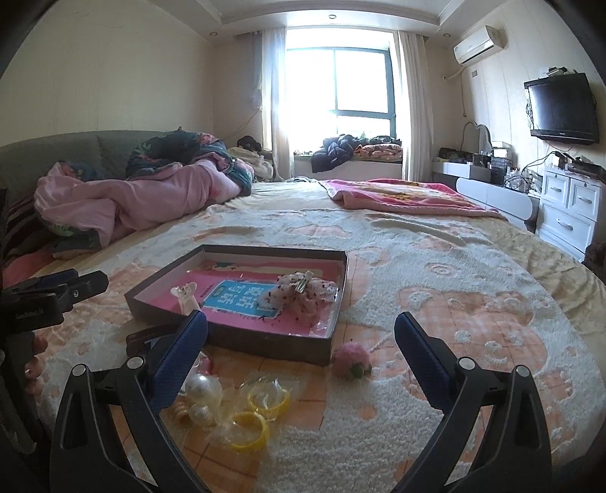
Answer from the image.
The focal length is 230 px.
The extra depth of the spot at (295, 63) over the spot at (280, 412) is 257.7 cm.
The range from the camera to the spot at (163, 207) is 78.4 cm.
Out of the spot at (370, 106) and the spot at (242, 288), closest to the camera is the spot at (242, 288).
